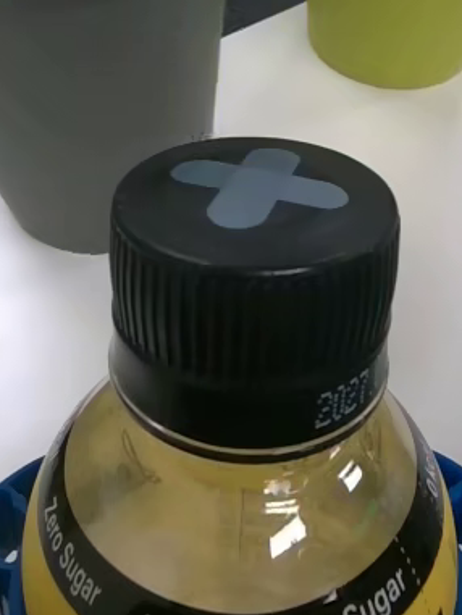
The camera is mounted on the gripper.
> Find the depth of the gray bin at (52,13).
26.3 cm.
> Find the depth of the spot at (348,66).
54.4 cm.
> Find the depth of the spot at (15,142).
35.0 cm.
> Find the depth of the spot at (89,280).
44.5 cm.
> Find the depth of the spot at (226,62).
56.3 cm.
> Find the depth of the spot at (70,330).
42.6 cm.
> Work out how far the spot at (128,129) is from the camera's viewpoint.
34.9 cm.
